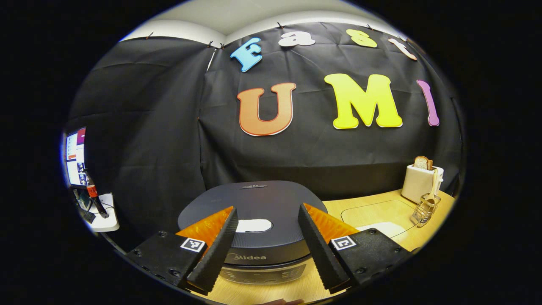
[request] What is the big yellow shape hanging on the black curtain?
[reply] A letter M
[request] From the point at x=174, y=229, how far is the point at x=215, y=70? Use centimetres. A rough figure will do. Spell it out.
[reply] one hundred thirteen centimetres
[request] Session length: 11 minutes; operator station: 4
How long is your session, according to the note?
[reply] Your note gives a session length of 11 minutes.
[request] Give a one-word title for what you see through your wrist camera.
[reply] Cooker
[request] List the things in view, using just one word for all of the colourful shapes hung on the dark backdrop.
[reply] Letters
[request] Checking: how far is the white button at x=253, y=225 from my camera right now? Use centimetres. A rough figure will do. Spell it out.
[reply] fourteen centimetres
